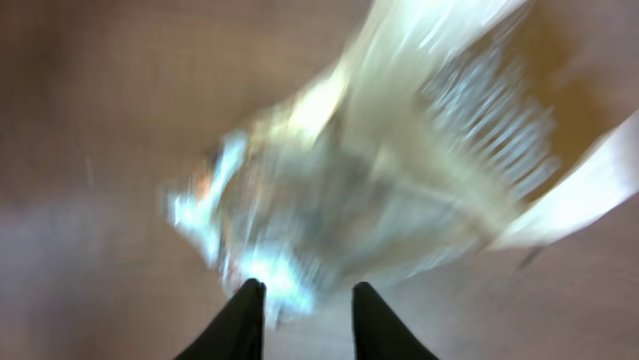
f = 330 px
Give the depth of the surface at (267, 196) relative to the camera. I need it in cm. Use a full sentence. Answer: The distance from the camera to the surface at (267, 196) is 20.9cm.
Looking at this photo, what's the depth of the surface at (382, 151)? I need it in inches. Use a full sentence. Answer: The camera sees the surface at (382, 151) at a depth of 7.3in.
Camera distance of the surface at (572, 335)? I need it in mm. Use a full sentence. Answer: The camera sees the surface at (572, 335) at a depth of 177mm.
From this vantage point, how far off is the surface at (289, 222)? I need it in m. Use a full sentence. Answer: From the viewpoint of this photo, the surface at (289, 222) is 0.209m away.
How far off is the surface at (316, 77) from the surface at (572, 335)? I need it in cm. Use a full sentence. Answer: The direct distance between the surface at (572, 335) and the surface at (316, 77) works out to 20.3cm.
